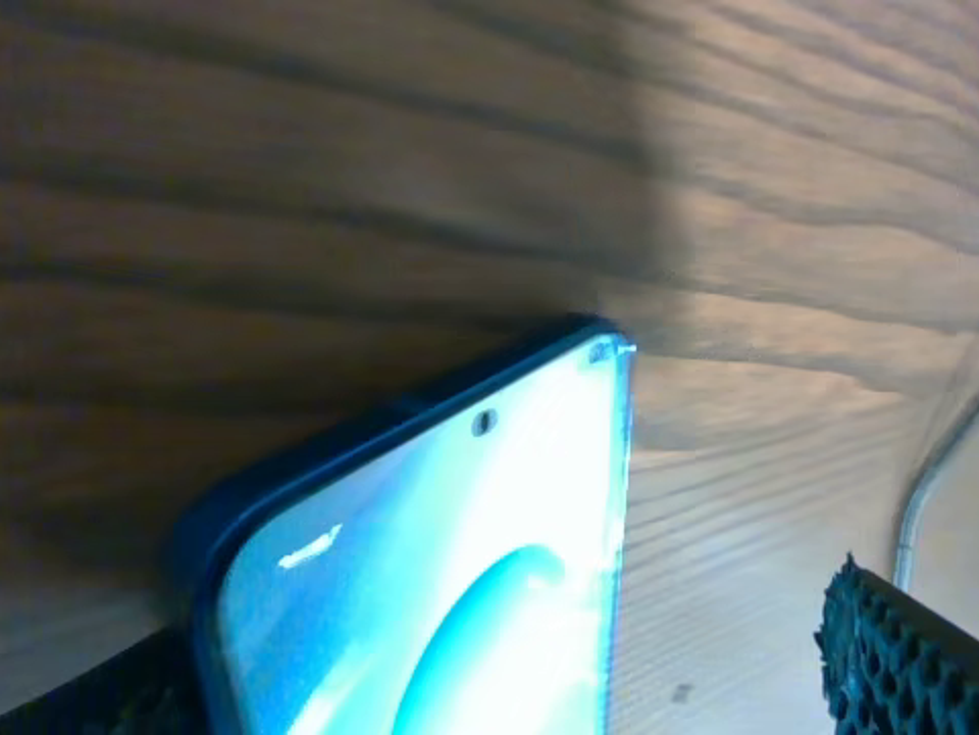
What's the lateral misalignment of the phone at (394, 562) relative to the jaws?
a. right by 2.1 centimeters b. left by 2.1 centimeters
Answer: b
